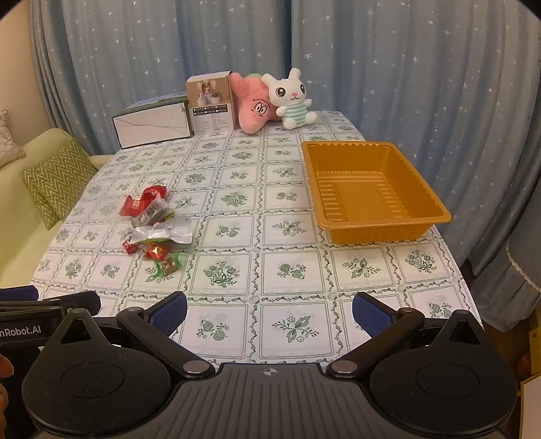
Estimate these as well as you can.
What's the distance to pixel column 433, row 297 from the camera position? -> Measured from the camera, pixel column 433, row 297 is 0.294 m away.
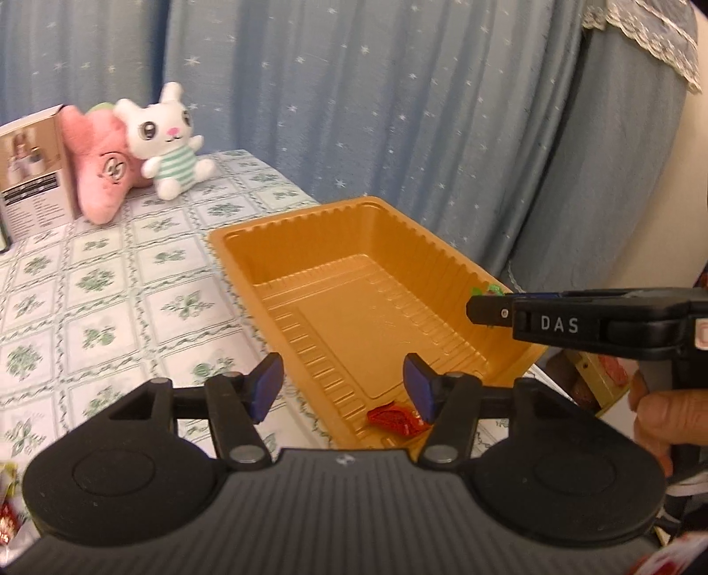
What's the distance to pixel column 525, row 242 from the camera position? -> Measured from the camera, pixel column 525, row 242 is 1.099 m away.
